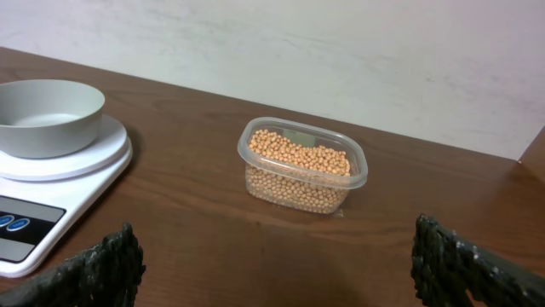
From the fingertips, how far forward (along the gripper axis) is the white scale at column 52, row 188?

around 0.171 m

Tell me the sideways distance I'd have to cover to line up with the white scale.

left by 0.228 m

